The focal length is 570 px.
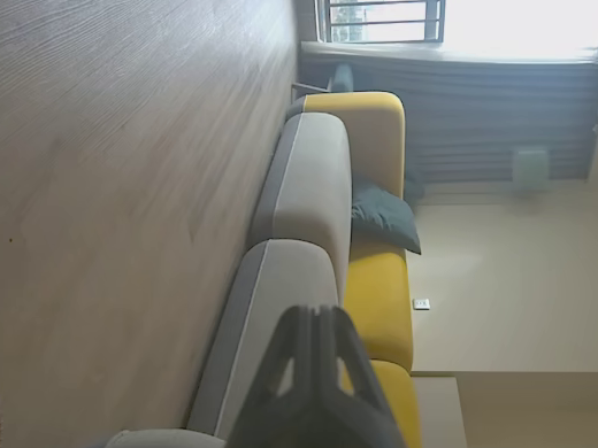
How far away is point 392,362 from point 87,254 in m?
1.487

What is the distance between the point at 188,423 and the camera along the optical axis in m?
1.386

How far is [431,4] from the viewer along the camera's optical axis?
11.642 feet

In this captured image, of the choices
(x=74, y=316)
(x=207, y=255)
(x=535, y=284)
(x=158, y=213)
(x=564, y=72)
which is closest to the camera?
(x=74, y=316)

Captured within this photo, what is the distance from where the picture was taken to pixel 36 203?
0.846m

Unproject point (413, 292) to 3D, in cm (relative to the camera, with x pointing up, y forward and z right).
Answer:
(-35.6, 288.3, 59.0)

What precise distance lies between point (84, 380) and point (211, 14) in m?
1.175

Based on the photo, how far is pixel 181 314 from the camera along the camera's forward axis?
1394 millimetres

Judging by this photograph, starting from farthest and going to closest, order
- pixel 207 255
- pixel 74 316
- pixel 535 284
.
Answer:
pixel 535 284, pixel 207 255, pixel 74 316

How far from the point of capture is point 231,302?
164.8cm

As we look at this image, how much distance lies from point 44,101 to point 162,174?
1.481ft

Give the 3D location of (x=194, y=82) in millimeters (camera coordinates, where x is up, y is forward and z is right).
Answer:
(386, 1563, -285)

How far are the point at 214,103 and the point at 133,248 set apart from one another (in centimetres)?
70.7

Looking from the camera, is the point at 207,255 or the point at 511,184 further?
the point at 511,184

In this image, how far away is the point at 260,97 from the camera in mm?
2346

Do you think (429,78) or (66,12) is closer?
(66,12)

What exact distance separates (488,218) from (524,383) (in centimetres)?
128.1

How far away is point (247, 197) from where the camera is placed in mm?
2081

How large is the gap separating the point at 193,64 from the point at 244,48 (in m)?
0.598

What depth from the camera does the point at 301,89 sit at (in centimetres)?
316.8

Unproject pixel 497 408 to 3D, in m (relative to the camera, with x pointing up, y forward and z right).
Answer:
(-0.834, 2.446, 0.891)

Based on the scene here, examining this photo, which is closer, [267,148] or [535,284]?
[267,148]

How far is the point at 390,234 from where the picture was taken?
106.18 inches
